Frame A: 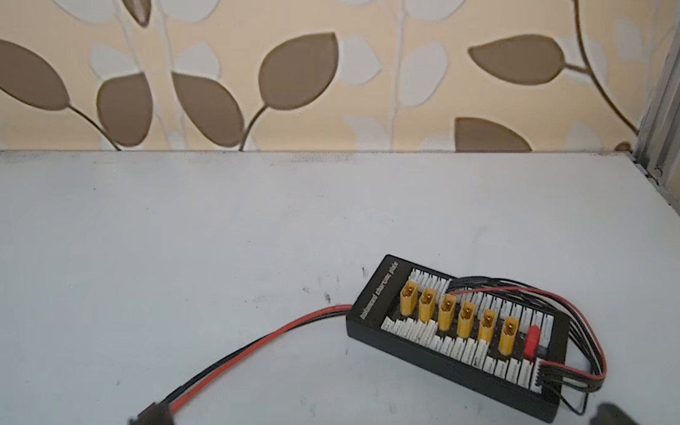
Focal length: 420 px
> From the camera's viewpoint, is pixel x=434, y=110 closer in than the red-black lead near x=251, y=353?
No
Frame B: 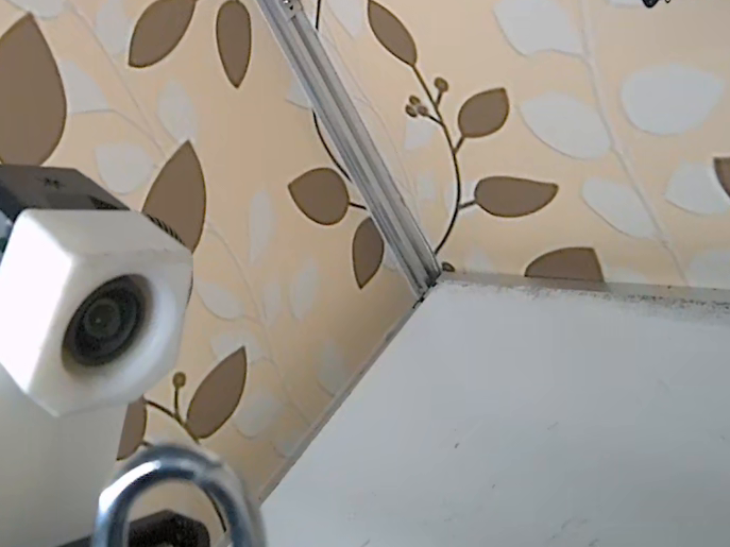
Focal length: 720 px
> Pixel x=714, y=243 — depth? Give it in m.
0.76 meters
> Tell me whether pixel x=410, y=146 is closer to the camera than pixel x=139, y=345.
No
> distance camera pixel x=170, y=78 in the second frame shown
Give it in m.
0.78 meters
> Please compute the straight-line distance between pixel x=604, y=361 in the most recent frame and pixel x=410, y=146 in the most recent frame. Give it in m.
0.31 meters
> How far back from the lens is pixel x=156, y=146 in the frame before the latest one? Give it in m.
0.57 meters
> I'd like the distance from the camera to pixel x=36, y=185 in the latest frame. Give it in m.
0.13 meters
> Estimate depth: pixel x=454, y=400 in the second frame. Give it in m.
0.79 meters
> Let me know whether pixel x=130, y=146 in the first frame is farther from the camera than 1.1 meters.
No
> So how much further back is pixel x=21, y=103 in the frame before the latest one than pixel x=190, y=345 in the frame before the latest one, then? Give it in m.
0.25 meters
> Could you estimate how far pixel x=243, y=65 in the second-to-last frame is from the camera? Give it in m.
0.49 meters
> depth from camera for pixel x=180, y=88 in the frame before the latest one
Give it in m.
0.52 meters
